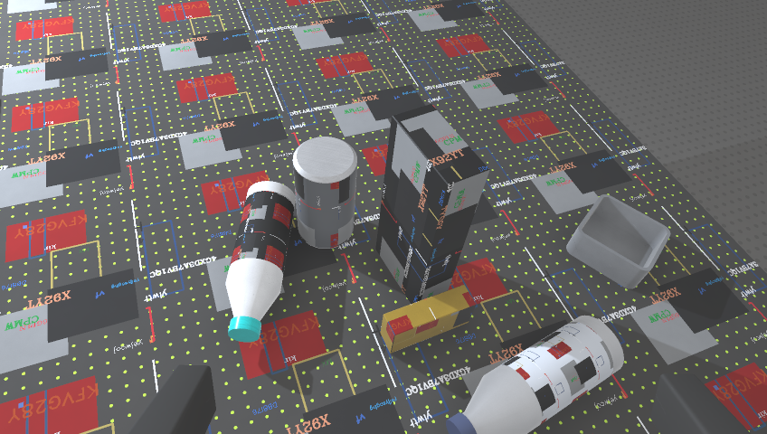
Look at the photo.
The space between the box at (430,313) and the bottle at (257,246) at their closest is 4.3 inches.
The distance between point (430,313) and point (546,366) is 4.6 inches.
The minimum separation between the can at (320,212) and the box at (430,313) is 4.6 inches.
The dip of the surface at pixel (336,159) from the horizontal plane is 0°.
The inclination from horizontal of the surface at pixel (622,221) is 90°.
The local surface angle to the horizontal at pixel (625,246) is 0°.
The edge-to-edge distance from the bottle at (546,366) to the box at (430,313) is 2.4 inches.
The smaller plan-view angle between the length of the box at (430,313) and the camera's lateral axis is 24°.
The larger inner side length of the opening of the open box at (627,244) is 3.2 inches.
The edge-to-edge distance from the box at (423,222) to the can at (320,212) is 1.3 inches.
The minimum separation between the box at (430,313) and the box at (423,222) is 0.4 inches.
